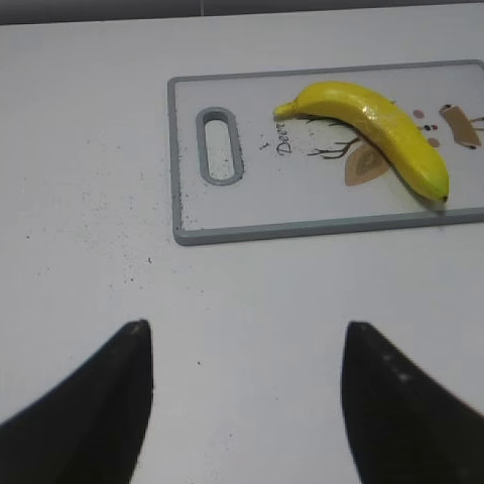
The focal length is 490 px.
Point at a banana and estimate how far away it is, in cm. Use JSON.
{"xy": [387, 126], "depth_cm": 45.8}
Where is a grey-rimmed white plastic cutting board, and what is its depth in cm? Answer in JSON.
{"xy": [290, 192], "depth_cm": 45.3}
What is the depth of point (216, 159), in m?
0.486
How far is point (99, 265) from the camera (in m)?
0.413
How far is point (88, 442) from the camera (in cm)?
7.5
